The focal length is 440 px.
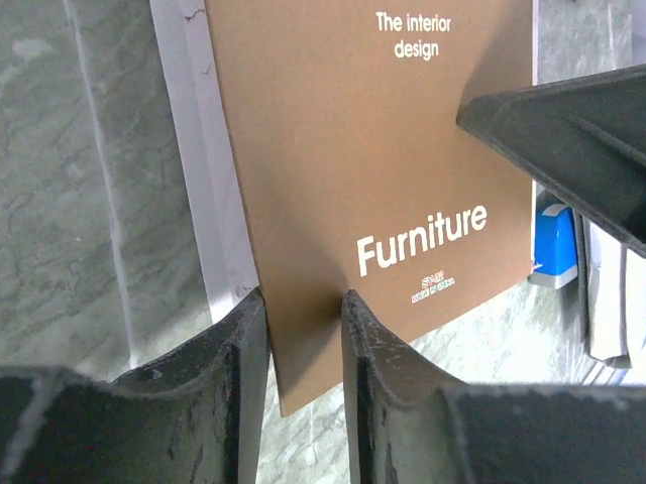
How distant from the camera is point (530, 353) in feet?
1.081

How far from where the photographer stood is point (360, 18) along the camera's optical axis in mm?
137

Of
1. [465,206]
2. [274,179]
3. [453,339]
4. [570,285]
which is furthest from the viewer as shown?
[570,285]

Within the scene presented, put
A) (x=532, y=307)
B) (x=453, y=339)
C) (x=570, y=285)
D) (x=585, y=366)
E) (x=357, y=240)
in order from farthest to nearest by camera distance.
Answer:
1. (x=585, y=366)
2. (x=570, y=285)
3. (x=532, y=307)
4. (x=453, y=339)
5. (x=357, y=240)

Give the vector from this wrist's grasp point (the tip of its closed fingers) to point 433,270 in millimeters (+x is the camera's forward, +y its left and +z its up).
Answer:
(25, -49, 7)

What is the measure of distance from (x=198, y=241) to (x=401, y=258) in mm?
74

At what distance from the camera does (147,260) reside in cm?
14.6

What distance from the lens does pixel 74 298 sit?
13.5 centimetres

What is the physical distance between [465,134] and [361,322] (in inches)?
4.01

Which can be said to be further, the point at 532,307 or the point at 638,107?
the point at 532,307

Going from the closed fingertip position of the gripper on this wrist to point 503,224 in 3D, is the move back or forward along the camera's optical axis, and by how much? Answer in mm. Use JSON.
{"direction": "forward", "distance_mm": 48}

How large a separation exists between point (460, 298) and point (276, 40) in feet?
0.418

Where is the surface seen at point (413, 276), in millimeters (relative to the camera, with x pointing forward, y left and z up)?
(169, -35, -14)

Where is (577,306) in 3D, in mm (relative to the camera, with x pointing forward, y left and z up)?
(368, -218, -55)

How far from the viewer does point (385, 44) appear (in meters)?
0.144

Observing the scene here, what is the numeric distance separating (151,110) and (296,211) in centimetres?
5.7

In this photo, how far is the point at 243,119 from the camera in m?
0.120

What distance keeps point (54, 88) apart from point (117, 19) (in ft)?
0.091

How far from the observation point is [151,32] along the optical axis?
13.5 cm

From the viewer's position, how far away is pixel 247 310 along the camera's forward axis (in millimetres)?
118

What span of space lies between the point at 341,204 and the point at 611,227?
91 millimetres

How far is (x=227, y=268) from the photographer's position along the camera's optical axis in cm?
15.9

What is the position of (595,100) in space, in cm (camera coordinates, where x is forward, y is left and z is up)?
(14.6, -9.2, 4.8)

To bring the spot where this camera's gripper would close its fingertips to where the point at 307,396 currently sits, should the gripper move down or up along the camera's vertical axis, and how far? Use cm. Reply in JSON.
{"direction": "down", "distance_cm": 3.4}

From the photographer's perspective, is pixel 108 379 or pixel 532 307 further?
pixel 532 307

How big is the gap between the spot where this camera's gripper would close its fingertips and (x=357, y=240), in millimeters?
25

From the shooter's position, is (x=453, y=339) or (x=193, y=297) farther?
(x=453, y=339)
